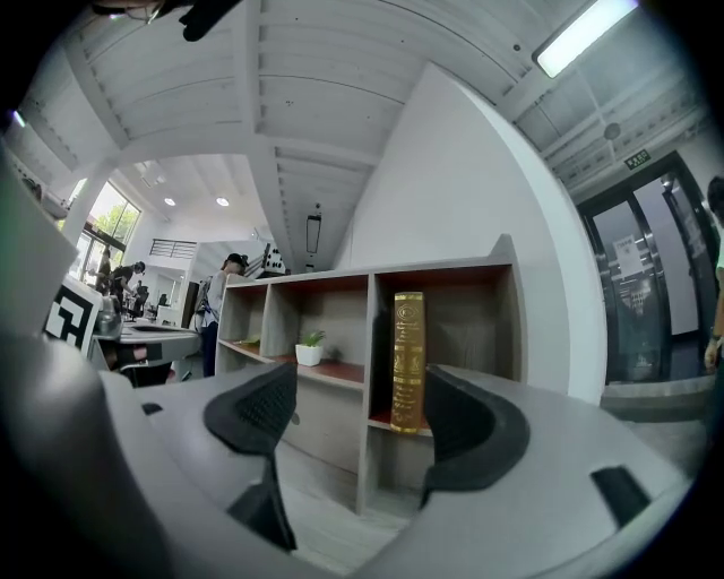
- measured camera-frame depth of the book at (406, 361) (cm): 23.9
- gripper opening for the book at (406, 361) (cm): 4.6
